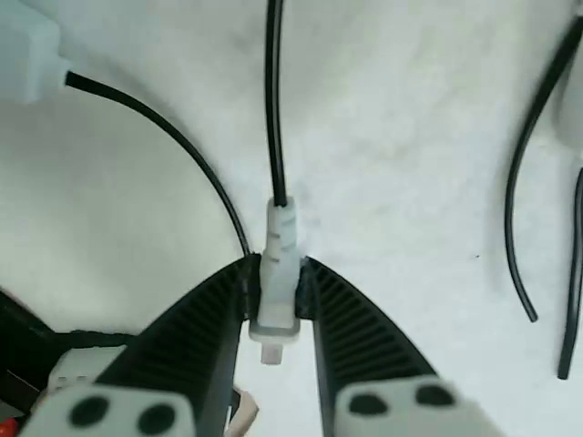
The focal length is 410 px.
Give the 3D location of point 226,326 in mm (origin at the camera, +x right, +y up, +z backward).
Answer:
(-18, -26, -101)

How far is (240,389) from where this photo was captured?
0.230m

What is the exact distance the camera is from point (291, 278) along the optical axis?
0.406 feet

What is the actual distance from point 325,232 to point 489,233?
6.9 cm

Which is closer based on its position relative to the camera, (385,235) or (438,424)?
(438,424)

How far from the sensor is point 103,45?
143 mm

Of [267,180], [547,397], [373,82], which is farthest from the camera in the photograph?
[547,397]

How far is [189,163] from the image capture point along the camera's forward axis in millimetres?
164

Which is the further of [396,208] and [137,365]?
[396,208]

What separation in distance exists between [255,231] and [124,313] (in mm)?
84

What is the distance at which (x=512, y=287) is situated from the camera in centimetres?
18.8

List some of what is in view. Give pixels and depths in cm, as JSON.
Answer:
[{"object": "small white two-prong plug", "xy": [279, 238], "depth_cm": 12.2}]

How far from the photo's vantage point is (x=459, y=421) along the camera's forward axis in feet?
0.235

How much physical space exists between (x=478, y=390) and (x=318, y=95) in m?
0.180

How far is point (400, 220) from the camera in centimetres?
17.3

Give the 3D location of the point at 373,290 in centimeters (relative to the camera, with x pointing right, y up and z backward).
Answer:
(3.4, -3.4, -19.3)

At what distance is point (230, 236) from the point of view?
0.592 feet

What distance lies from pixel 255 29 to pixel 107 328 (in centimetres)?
16.2
